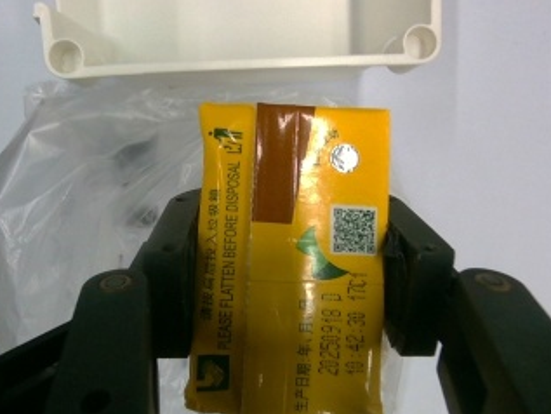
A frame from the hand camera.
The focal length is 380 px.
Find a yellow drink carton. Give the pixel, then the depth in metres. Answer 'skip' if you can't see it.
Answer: (292, 260), 0.08 m
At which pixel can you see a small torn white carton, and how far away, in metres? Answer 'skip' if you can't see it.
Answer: skip
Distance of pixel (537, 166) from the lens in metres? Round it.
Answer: roughly 0.28 m
